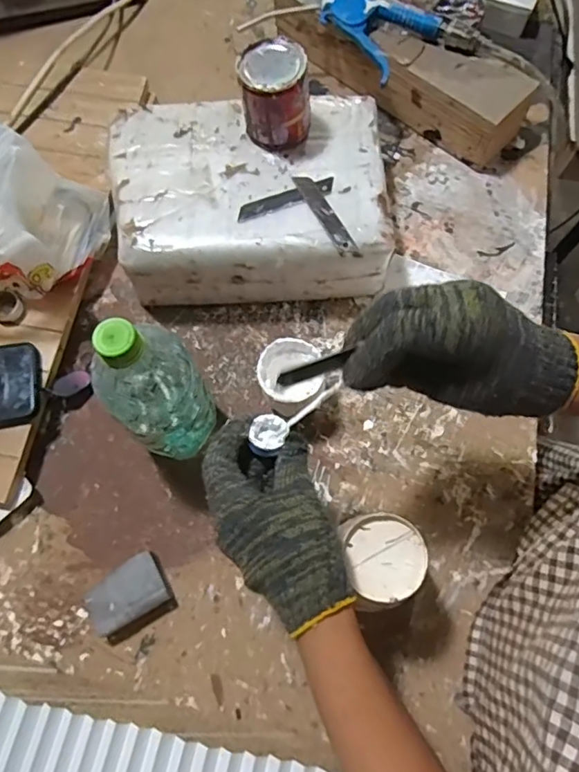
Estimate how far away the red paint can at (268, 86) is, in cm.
52.7
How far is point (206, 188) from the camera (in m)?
0.531
